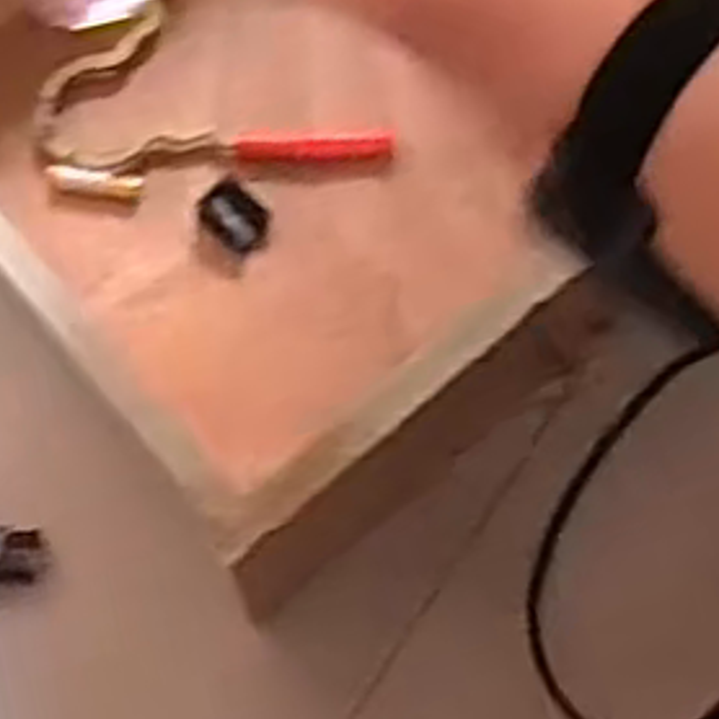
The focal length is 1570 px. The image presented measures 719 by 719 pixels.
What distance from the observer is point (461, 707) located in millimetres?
701

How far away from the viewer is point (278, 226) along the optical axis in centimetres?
71.3

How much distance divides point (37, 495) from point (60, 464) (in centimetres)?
1.7

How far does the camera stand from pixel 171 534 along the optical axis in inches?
27.51

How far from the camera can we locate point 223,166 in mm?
721

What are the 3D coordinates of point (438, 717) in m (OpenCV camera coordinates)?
(0.034, 0.157, 0.700)

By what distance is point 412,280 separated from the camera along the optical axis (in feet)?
2.290

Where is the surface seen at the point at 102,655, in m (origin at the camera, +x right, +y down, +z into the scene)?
(-0.114, 0.131, 0.689)

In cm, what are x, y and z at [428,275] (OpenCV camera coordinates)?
(2.9, -3.7, 69.8)

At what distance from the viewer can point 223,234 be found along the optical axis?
27.74 inches

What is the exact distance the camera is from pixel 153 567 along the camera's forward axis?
0.696 metres

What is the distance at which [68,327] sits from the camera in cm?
61.8

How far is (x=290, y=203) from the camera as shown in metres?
0.717
